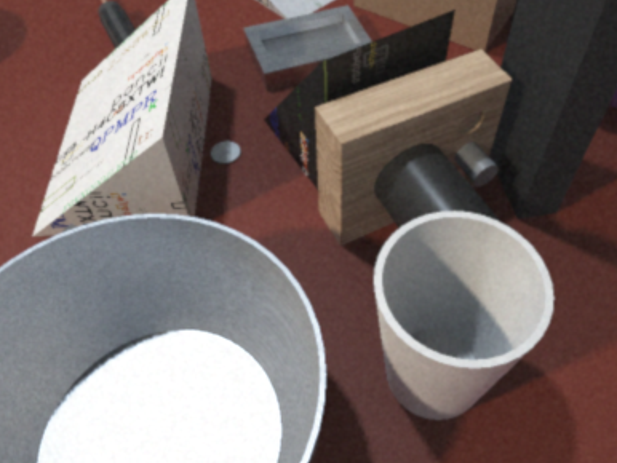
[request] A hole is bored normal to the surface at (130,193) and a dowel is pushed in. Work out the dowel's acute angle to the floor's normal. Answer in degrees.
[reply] 90
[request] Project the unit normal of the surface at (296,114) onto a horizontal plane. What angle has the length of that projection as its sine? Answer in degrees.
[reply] 90
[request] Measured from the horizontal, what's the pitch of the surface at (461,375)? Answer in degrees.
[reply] 83
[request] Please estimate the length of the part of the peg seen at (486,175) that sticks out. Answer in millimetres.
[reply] 19
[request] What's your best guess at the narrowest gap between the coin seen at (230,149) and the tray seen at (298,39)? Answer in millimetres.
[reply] 54
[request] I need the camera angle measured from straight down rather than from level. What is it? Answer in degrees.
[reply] 35
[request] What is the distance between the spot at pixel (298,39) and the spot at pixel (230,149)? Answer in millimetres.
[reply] 113
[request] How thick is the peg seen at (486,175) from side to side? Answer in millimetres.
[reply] 16
